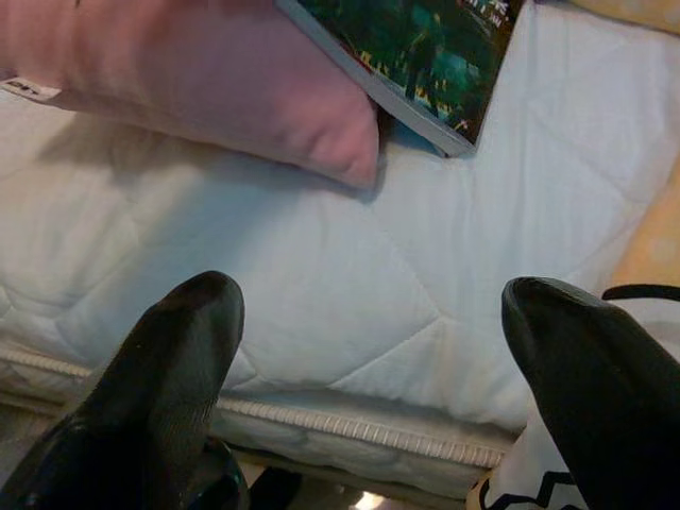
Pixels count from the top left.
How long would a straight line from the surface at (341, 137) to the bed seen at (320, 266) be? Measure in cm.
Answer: 7.3 cm
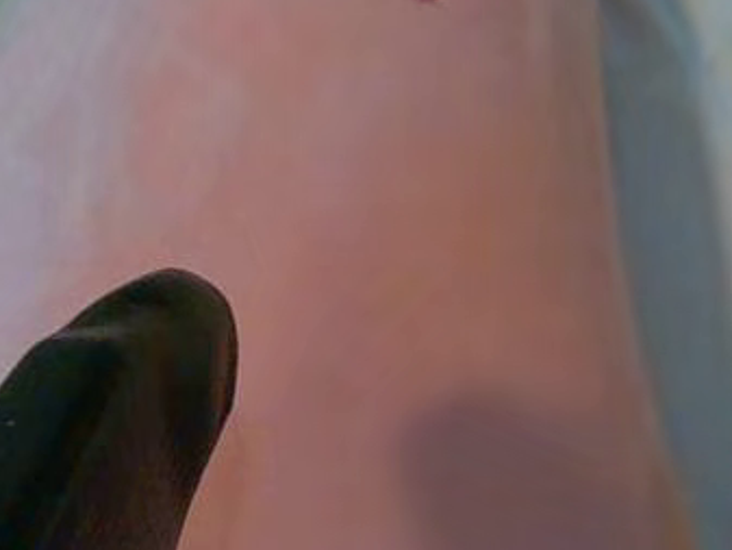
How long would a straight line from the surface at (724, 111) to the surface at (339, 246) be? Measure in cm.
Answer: 13.8 cm
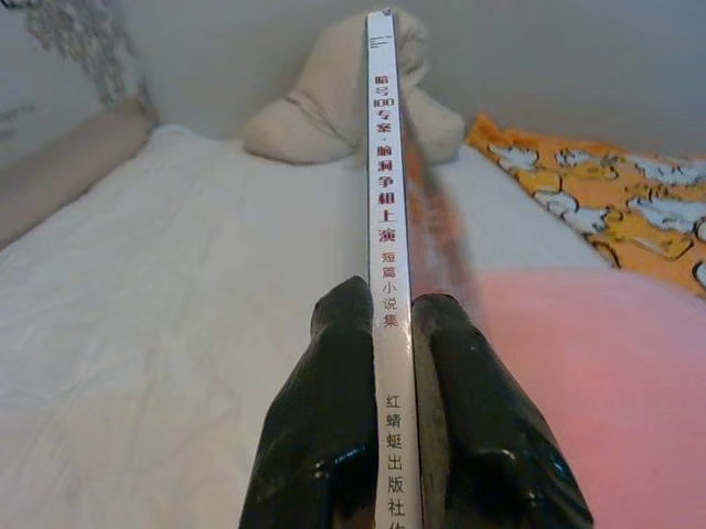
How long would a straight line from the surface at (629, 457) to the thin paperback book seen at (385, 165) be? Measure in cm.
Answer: 19.4 cm
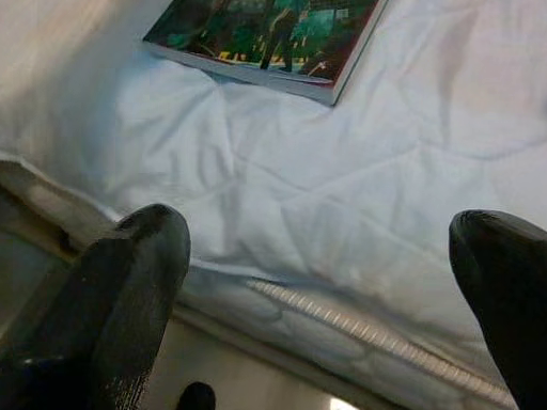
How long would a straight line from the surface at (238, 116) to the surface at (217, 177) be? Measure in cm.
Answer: 4.2 cm
